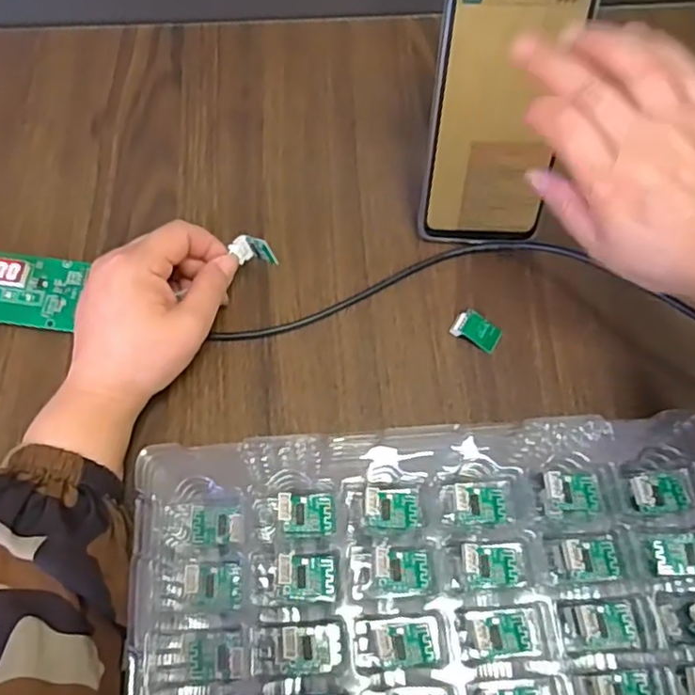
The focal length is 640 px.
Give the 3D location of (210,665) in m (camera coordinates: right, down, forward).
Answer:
(-0.063, 0.146, 0.282)

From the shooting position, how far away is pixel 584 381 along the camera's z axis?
0.39 meters

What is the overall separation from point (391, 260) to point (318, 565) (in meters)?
0.20

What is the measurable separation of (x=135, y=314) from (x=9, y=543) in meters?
0.12

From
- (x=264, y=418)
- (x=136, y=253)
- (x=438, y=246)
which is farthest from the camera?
(x=438, y=246)

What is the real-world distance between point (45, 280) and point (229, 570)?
0.21 meters

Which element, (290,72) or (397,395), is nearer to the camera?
(397,395)

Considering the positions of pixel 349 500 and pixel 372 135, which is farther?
pixel 372 135

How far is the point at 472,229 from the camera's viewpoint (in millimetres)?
414

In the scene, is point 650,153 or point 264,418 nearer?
point 650,153

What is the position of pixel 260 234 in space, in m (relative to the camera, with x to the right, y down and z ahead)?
(-0.058, -0.073, 0.418)

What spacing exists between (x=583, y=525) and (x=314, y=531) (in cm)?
13.1

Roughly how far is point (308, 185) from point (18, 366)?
21.8 centimetres

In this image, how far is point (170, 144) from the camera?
44.6cm

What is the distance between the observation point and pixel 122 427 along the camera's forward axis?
0.33 meters

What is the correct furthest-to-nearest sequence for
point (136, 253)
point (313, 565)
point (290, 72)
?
point (290, 72), point (136, 253), point (313, 565)

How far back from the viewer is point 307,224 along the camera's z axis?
0.42 meters

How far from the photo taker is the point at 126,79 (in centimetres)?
46.9

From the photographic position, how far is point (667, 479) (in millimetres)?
322

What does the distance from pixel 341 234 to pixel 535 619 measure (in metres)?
0.25

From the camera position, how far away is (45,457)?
0.967ft

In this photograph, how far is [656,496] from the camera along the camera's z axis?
318mm

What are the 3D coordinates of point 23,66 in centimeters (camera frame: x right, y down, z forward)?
(-24.0, -20.7, 46.7)
